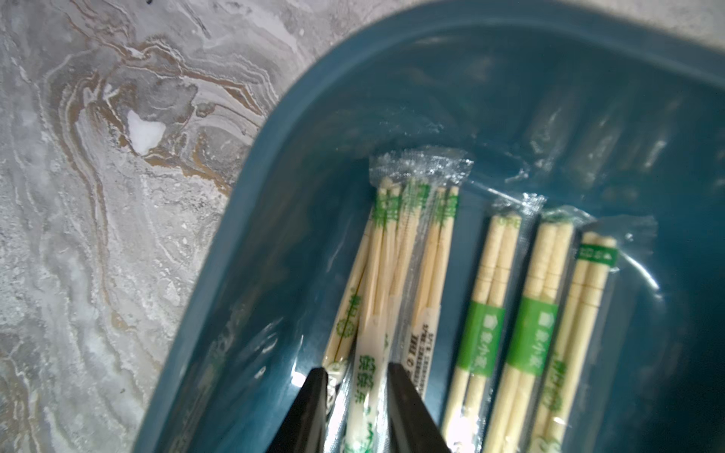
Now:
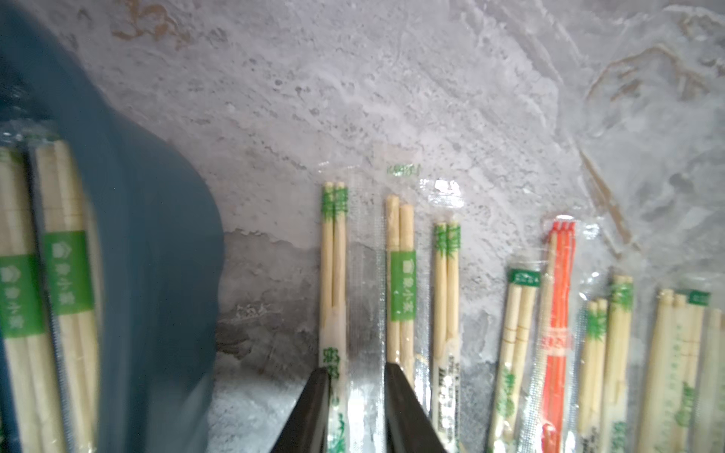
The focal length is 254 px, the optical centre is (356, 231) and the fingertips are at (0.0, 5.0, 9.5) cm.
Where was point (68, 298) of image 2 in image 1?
[537, 361]
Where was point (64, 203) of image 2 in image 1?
[550, 277]
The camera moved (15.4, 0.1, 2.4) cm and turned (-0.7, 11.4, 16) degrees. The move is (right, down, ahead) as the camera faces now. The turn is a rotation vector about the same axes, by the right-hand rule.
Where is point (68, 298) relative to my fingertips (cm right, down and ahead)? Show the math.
Match in image 1: (537, 361)
Lens distortion: small
Corrected for the turn = (537, 361) rotated by (0.7, -11.4, -16) degrees = (493, 301)
Disparity in x = 493 - 68 = 425 px
Pixels from centre = 493 - 356 = 137 px
Depth = (focal length × move right - pixels from centre × move ahead) / disparity = (254 × 15.4 - 137 × 2.4) / 425 = (3911.6 - 328.8) / 425 = 3582.8 / 425 = 8.4 cm
Right of the camera = (x - centre x) × depth / focal length = (68 - 356) × 8.4 / 254 = -9.5 cm
Down from the camera = (y - centre y) × depth / focal length = (298 - 231) × 8.4 / 254 = 2.2 cm
Offset = (right, down, depth) - fingertips = (-9.5, 2.2, 8.4) - (0.0, 5.0, 9.5) = (-9.5, -2.8, -1.1) cm
If I closed now, would that point be between the fingertips? no
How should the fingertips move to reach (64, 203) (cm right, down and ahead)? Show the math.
Match in image 1: (550, 277)
Lens distortion: small
Corrected for the turn = (550, 277) rotated by (0.7, -11.4, -16) degrees = (484, 226)
Disparity in x = 484 - 64 = 420 px
Pixels from centre = 484 - 356 = 128 px
Depth = (focal length × move right - pixels from centre × move ahead) / disparity = (254 × 15.4 - 128 × 2.4) / 420 = (3911.6 - 307.2) / 420 = 3604.4 / 420 = 8.6 cm
Right of the camera = (x - centre x) × depth / focal length = (64 - 356) × 8.6 / 254 = -9.9 cm
Down from the camera = (y - centre y) × depth / focal length = (203 - 231) × 8.6 / 254 = -0.9 cm
Offset = (right, down, depth) - fingertips = (-9.9, -0.9, 8.6) - (0.0, 5.0, 9.5) = (-9.9, -5.9, -0.9) cm
If I closed now, would that point be between the fingertips? no
